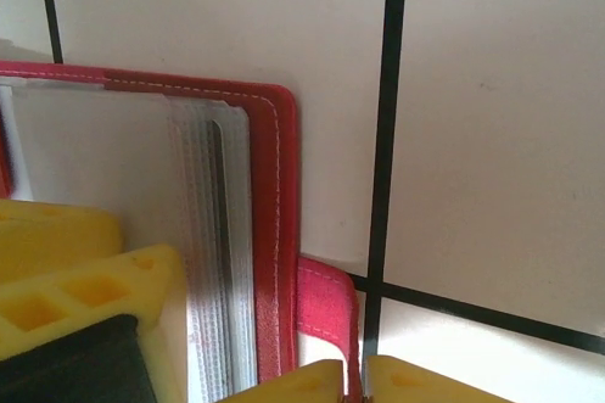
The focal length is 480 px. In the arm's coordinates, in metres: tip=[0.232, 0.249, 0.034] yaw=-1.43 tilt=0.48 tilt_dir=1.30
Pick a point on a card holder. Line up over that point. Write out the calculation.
Card holder: pixel (278, 213)
Going straight down, the gripper lands at: (397, 324)
Error right in the image ≈ -0.028 m
Error up in the image ≈ 0.026 m
Image right, in the arm's axes = (cos(yaw), sin(yaw)) = (cos(-1.43), sin(-1.43)) = (0.140, -0.990)
Image up, in the arm's axes = (-sin(yaw), cos(yaw)) = (0.990, 0.140)
Move = error right × image right + error up × image up = -0.028 × (0.140, -0.990) + 0.026 × (0.990, 0.140) = (0.022, 0.031) m
New position = tip + move = (0.232, 0.249) + (0.022, 0.031) = (0.254, 0.280) m
Distance to move = √(0.022² + 0.031²) = 0.038 m
Lined up already (within 0.02 m)? 0.038 ≥ 0.02, so no
